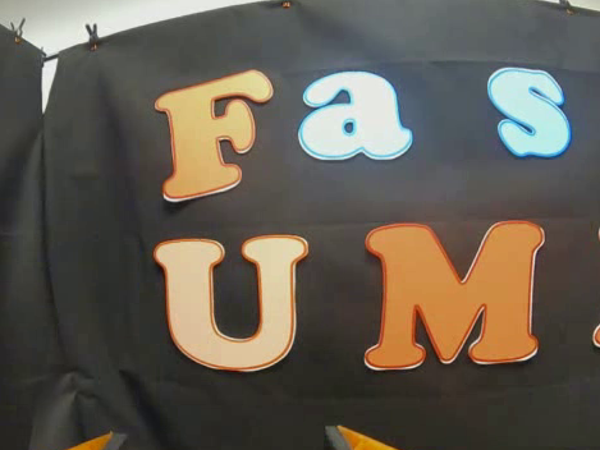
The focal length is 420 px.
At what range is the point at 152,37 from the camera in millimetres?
985

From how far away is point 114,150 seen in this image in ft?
3.155

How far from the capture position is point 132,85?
973mm

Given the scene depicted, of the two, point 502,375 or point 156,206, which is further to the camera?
point 156,206

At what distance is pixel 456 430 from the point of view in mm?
716

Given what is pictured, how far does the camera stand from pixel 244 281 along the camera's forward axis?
84.2cm

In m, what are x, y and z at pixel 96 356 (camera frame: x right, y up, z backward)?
(-0.483, -0.360, -0.851)

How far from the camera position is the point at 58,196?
0.895 m

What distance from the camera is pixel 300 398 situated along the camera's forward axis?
78.0 cm

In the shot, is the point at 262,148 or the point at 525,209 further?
the point at 262,148

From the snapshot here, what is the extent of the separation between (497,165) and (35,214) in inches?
41.50

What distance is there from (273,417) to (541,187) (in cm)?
78.4

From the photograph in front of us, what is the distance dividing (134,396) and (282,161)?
0.726 m

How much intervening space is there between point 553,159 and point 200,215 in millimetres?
792

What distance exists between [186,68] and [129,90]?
16.8 cm

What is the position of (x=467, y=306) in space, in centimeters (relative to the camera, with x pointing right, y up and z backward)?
(33.5, -17.1, -74.5)

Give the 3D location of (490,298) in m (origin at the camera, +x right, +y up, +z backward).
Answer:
(0.383, -0.153, -0.738)

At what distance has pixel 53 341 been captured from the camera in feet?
2.696

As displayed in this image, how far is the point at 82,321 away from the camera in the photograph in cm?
85.7

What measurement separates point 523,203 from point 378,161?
0.320 m
